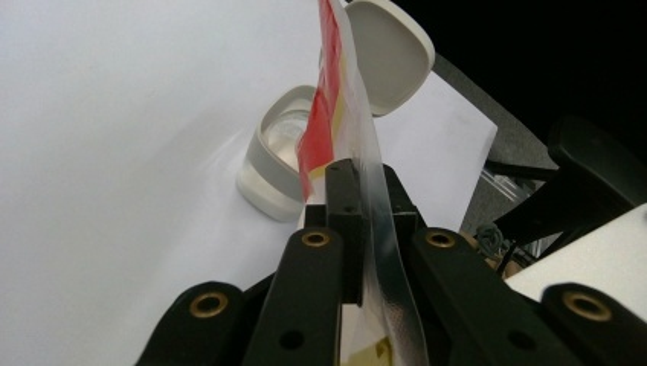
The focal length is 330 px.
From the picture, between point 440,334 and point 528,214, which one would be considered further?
point 528,214

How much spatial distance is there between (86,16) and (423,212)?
1.309ft

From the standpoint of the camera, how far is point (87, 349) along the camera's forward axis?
23.1 centimetres

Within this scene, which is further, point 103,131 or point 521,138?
point 521,138

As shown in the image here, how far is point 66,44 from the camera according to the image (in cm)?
30.0

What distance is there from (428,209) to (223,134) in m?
0.24

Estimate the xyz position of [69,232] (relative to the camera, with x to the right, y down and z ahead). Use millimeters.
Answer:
(-194, 38, 251)

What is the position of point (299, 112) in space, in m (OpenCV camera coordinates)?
(-0.019, -0.057, 0.267)

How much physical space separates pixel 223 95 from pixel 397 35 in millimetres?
199

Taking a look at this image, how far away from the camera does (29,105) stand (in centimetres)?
27.2

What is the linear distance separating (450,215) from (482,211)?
998 mm

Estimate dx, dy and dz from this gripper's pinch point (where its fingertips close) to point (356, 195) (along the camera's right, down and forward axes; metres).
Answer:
(-0.001, 0.002, -0.019)

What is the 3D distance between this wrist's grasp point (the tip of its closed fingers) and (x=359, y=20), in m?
0.15

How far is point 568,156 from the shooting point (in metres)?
0.37

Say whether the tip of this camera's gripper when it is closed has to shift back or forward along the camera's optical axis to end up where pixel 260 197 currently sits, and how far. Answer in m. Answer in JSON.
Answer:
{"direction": "forward", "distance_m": 0.170}

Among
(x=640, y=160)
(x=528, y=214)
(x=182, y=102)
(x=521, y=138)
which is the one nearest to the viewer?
(x=182, y=102)

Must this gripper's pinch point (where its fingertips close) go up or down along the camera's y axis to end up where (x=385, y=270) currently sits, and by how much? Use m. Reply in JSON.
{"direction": "down", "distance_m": 0.018}

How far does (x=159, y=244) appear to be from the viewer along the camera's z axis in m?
0.27

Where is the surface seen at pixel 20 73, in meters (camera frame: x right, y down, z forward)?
(-0.256, -0.092, 0.278)

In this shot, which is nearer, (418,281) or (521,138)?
(418,281)

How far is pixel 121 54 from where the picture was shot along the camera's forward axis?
31.6cm

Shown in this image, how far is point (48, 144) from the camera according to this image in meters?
0.27

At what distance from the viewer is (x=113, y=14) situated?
32.7 cm

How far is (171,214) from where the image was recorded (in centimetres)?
28.2

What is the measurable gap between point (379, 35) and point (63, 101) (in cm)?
27.0

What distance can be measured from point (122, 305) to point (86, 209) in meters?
0.08

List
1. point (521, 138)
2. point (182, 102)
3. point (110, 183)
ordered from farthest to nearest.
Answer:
point (521, 138), point (182, 102), point (110, 183)
